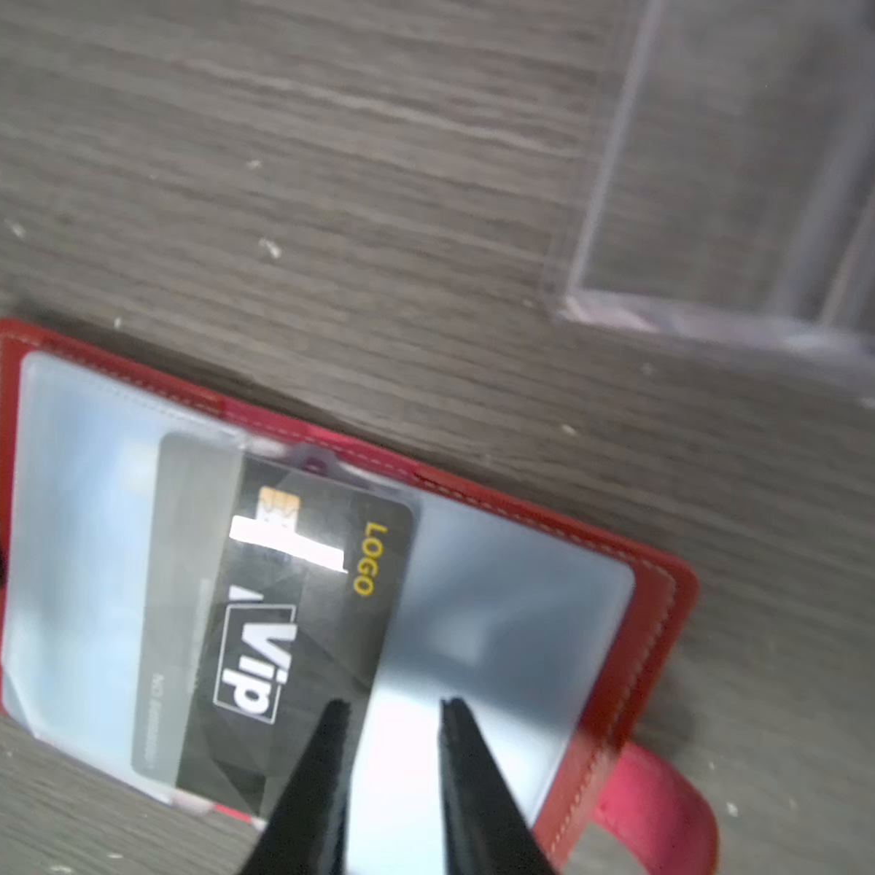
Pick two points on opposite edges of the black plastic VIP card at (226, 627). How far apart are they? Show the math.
True size ≈ 5.3 cm
Edges: (147, 605), (375, 670)
Size in the image = sqrt((375 - 147)^2 + (670 - 605)^2) = 237 px
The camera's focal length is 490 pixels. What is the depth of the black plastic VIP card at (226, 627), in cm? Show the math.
Depth = focal length * true size / size in the image = 490 * 5.3 / 237 = 11.0 cm
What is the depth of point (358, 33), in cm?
8.7
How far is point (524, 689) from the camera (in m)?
0.099
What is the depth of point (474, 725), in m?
0.081
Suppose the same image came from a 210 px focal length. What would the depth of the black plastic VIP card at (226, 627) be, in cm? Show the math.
Depth = focal length * true size / size in the image = 210 * 5.3 / 237 = 4.7 cm
